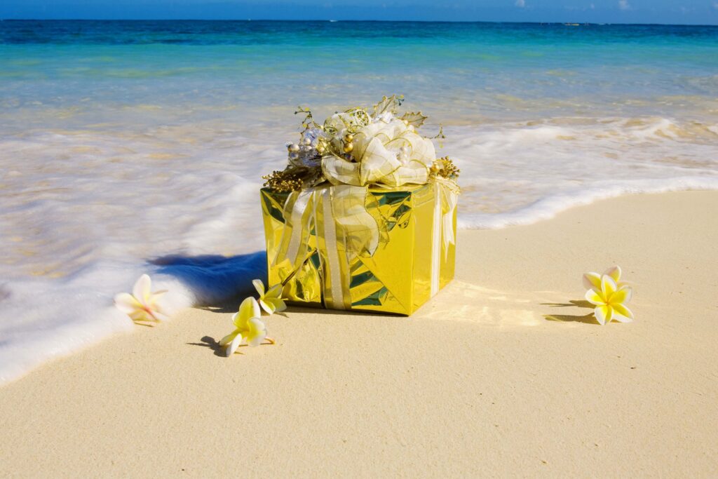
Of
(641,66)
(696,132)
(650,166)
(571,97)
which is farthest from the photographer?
(641,66)

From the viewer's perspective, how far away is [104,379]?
5.81 feet

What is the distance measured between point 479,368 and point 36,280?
1.59m

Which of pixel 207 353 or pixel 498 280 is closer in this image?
pixel 207 353

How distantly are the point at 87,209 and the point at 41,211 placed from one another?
208mm

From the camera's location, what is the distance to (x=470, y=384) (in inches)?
68.6

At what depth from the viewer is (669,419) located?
157 centimetres

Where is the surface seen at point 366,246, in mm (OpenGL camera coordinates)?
(21, -20, -2000)

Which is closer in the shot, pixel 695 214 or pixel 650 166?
pixel 695 214

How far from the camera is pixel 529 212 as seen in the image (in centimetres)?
342

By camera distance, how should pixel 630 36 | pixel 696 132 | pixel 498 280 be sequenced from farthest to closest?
pixel 630 36 > pixel 696 132 > pixel 498 280

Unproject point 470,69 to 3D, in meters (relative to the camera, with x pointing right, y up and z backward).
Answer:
(1.93, 2.96, -12.03)

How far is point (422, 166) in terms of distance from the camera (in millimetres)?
2027

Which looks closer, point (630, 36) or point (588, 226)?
point (588, 226)

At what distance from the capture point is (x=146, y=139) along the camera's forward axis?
218 inches

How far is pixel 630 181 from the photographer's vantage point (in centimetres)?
401

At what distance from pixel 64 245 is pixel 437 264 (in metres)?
1.58

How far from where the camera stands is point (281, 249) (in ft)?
6.86

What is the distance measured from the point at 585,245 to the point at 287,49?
1474 cm

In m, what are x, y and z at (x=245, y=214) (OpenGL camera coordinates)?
(-0.56, 0.12, -3.41)

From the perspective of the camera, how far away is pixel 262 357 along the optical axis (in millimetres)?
1892

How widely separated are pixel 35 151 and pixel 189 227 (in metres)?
2.22

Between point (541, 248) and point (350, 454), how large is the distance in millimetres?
1678
